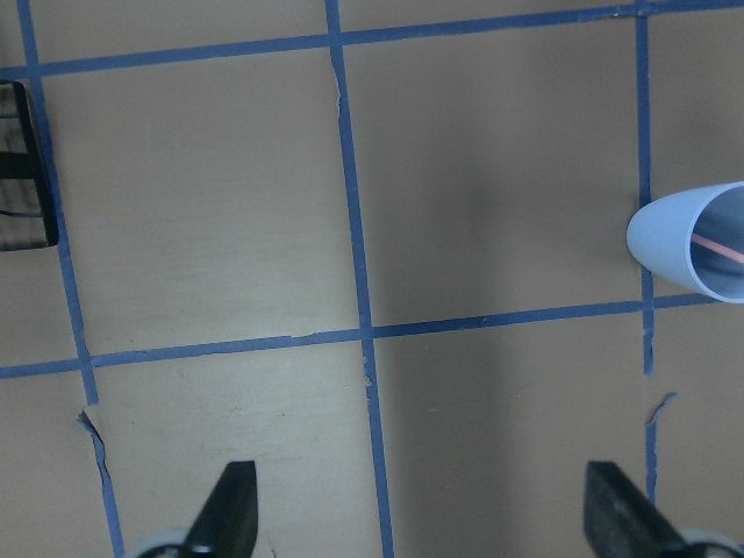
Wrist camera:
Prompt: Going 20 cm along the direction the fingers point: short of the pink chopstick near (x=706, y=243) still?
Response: yes

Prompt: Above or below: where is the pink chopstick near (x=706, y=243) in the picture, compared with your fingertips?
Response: above

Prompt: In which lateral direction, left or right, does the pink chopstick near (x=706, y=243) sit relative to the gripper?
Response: right

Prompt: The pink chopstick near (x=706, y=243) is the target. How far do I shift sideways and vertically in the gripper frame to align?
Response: 24.8 cm to the right / 5.7 cm up

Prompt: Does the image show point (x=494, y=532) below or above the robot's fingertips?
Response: below

